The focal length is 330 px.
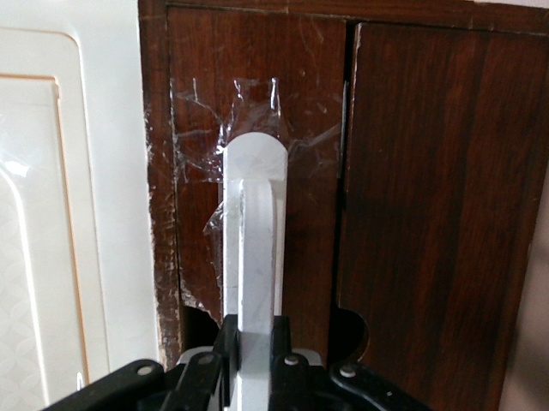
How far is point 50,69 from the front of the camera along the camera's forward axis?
5.89 inches

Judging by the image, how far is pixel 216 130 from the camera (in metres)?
0.152

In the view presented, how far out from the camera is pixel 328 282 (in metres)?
0.178

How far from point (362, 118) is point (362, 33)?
37mm

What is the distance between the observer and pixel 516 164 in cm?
17.3

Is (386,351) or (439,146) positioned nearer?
(439,146)

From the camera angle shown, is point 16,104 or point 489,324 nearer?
point 16,104

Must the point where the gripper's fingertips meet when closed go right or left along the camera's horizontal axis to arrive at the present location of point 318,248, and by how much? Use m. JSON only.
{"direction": "right", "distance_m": 0.034}

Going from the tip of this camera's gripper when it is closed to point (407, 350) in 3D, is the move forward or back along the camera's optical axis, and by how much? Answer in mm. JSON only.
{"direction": "forward", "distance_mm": 33}

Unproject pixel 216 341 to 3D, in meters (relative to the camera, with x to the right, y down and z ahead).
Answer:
(-0.024, 0.051, 0.130)

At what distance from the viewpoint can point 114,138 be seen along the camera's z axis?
0.158 metres

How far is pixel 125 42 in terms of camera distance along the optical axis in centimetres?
14.9

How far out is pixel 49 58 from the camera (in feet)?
0.488

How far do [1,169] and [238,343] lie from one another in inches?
5.47

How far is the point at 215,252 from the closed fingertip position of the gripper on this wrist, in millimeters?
37

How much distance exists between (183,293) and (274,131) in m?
0.094

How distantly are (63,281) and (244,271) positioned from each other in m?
0.107

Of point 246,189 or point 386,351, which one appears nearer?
point 246,189

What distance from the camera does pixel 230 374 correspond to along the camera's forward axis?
0.413 feet

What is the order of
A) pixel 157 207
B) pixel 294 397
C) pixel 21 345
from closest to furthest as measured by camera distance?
pixel 294 397 → pixel 157 207 → pixel 21 345

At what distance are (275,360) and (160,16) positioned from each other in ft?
0.474

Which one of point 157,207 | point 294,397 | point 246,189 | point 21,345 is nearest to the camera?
point 294,397

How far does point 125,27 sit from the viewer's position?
148mm

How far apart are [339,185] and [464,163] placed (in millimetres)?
66

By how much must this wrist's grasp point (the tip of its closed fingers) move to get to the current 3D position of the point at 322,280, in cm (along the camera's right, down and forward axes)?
(3.7, -1.5, 1.3)

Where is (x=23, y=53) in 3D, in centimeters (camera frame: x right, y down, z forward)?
(-11.3, -7.0, 14.7)

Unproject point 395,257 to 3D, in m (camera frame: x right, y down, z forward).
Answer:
(0.064, 0.025, 0.179)
